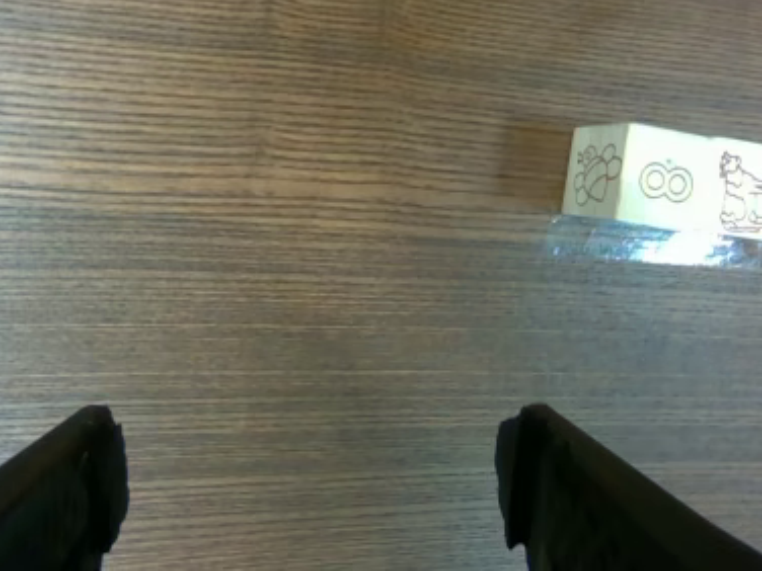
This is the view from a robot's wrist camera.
Operator check: the cube at pixel [669, 179] left or right of TCP?
=> right
